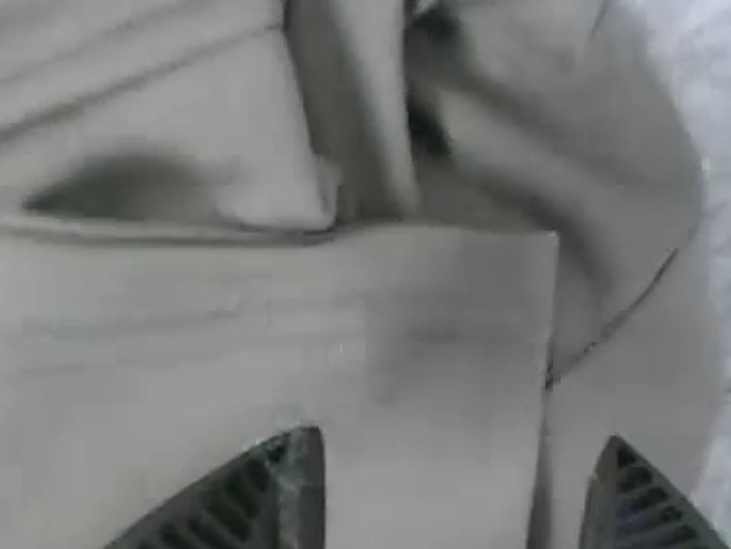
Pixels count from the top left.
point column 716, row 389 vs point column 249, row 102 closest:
point column 249, row 102
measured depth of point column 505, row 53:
6.4 inches
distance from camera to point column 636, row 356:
7.0 inches
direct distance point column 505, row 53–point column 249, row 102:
1.9 inches
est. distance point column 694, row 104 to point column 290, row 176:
3.0 inches
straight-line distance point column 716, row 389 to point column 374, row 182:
3.3 inches
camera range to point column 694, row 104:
6.6 inches
